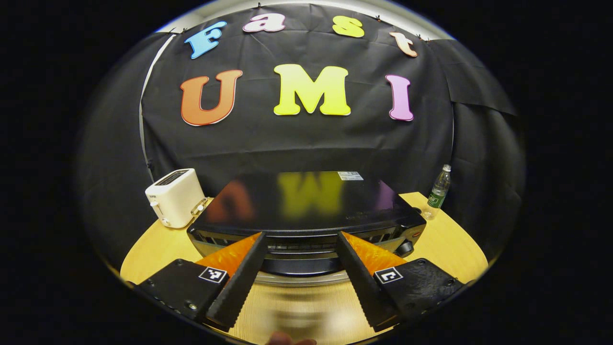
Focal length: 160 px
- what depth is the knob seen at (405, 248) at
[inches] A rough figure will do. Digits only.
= 6
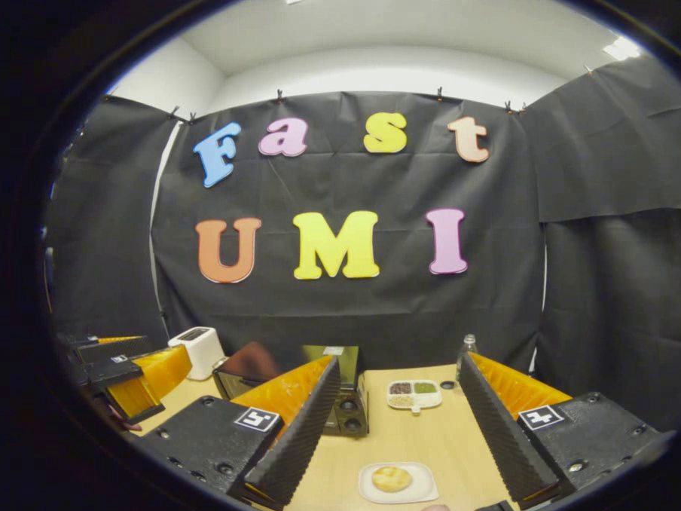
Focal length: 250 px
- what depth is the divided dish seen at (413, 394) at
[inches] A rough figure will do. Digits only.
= 22
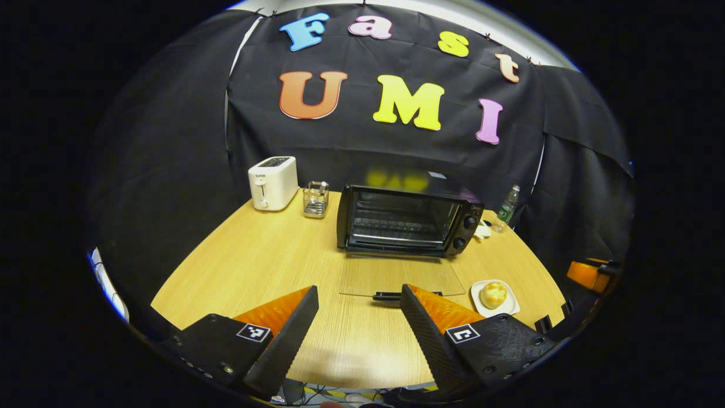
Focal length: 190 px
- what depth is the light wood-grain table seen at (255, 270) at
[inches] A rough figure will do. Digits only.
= 13
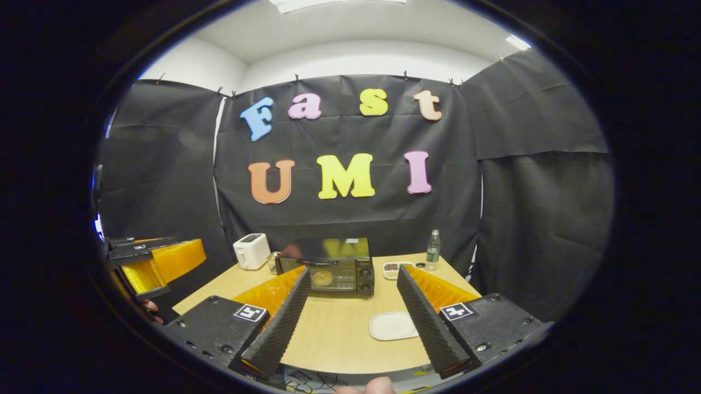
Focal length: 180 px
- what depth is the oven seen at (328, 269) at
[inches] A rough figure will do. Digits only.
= 22
